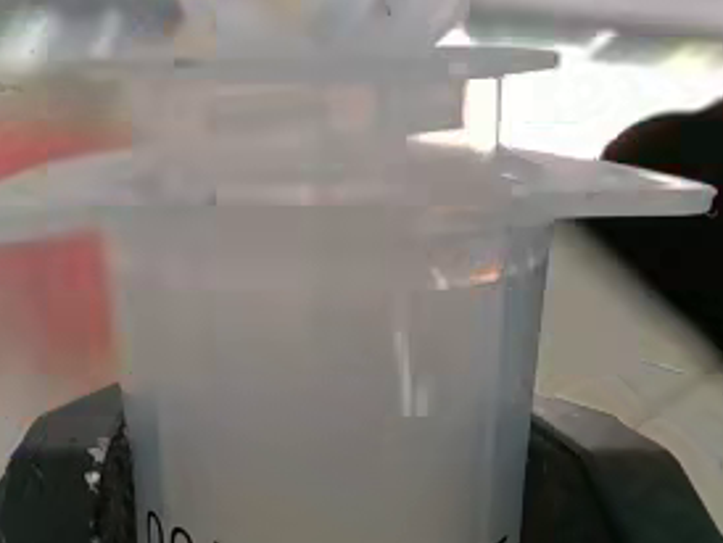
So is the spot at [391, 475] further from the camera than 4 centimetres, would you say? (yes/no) yes
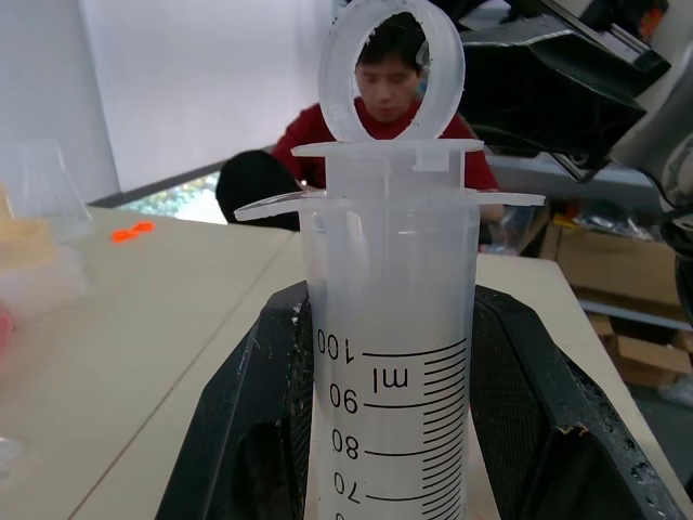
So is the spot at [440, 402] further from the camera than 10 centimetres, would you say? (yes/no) no
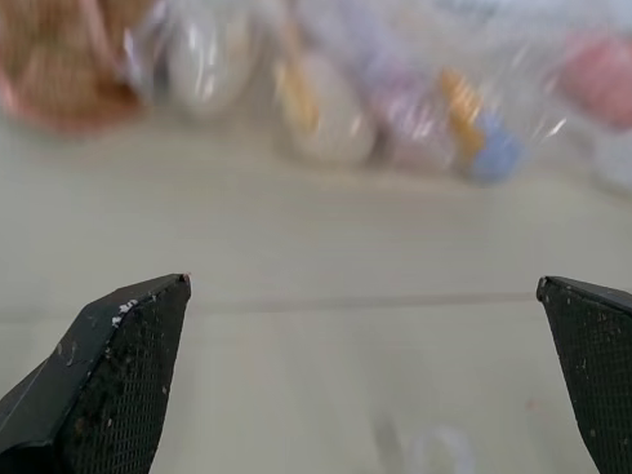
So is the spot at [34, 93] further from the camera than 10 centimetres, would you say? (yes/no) yes
